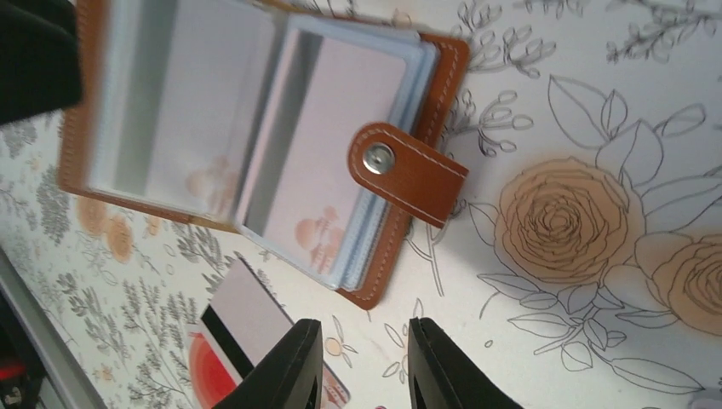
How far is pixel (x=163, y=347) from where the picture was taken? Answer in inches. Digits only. 8.7
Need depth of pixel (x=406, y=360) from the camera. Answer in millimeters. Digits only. 141
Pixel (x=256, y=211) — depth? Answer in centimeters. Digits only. 16.1
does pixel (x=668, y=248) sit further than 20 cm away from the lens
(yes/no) No.
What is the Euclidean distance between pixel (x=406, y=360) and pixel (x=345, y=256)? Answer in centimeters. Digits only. 4.7
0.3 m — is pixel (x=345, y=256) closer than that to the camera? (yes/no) Yes.
